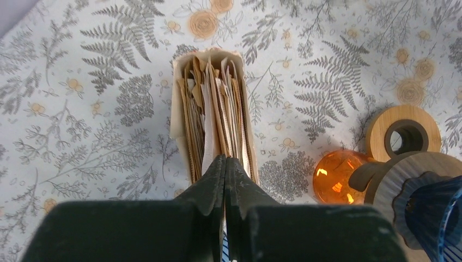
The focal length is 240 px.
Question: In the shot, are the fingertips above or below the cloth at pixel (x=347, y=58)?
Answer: The fingertips appear below the cloth at pixel (x=347, y=58) in the shot.

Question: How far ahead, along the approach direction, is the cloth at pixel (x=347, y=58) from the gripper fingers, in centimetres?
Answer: 21.7 cm more.

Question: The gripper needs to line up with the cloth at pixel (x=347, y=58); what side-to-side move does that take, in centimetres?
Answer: Estimate: 16.8 cm right.

